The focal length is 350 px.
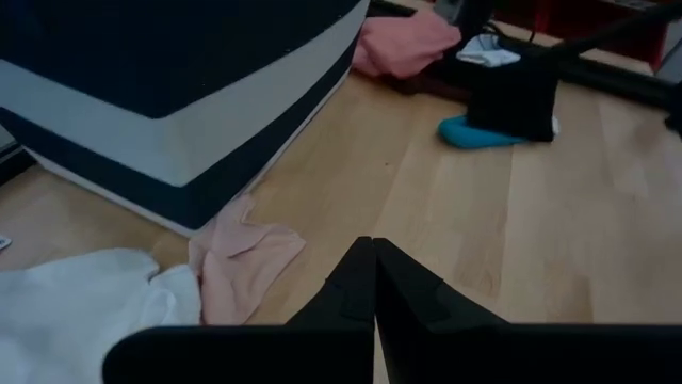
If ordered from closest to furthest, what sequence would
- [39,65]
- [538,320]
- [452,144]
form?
[39,65] → [538,320] → [452,144]

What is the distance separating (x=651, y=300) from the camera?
13.05 inches

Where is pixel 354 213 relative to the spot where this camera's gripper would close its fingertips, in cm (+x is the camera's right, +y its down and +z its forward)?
(0.1, 0.0, 24.9)

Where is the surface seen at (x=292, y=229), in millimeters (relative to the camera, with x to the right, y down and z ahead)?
(-50, 33, 336)

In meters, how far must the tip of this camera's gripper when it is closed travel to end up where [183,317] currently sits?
0.164

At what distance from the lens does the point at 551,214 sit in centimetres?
39.0

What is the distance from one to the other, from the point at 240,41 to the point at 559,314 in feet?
1.135

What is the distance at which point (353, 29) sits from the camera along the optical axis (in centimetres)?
41.3

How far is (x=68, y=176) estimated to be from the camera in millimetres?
339

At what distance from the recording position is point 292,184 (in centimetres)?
37.5

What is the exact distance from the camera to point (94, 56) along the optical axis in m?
0.173

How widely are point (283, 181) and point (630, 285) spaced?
14.46 inches

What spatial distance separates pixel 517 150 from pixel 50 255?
52.3 centimetres

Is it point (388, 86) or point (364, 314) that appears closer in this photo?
point (364, 314)

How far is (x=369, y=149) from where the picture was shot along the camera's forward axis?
42.5 centimetres

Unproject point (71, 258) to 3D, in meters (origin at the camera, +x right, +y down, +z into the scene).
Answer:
(-0.210, 0.049, 0.264)

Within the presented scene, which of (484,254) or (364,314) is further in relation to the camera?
(484,254)

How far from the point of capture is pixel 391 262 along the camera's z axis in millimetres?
86

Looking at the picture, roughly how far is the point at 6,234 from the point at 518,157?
1.814 ft

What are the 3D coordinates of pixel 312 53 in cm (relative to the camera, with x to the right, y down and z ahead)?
(-3.0, -13.8, 33.5)

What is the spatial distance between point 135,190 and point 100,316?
10.0 centimetres

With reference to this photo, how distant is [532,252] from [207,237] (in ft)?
1.037

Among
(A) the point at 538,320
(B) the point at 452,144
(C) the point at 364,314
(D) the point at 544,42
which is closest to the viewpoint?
(C) the point at 364,314

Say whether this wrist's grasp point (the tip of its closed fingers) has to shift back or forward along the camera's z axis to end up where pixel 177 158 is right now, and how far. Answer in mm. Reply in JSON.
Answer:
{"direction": "forward", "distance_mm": 110}

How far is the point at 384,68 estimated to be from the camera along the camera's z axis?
512 millimetres

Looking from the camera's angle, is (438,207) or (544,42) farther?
(544,42)

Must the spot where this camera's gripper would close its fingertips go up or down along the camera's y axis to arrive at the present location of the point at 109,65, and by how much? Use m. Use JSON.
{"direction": "up", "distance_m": 0.085}
